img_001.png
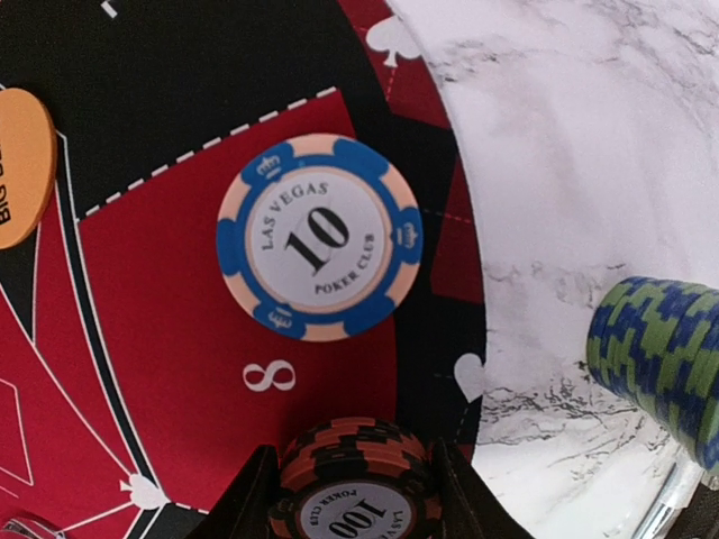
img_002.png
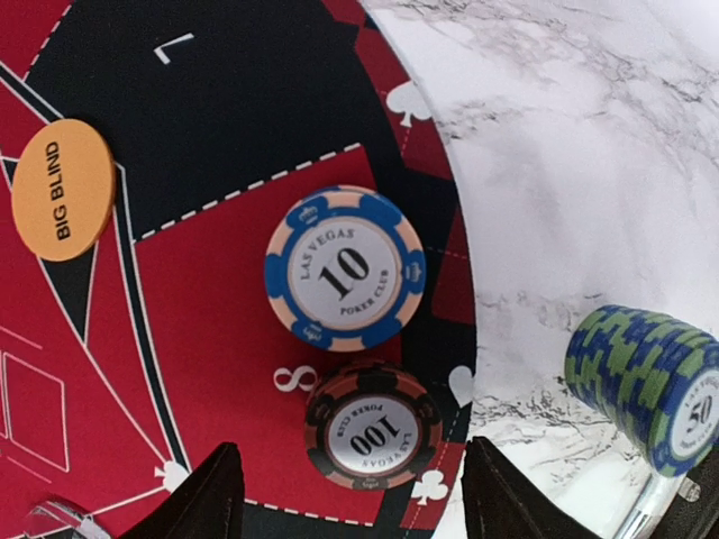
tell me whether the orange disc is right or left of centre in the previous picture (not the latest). Left
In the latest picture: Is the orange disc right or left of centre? Left
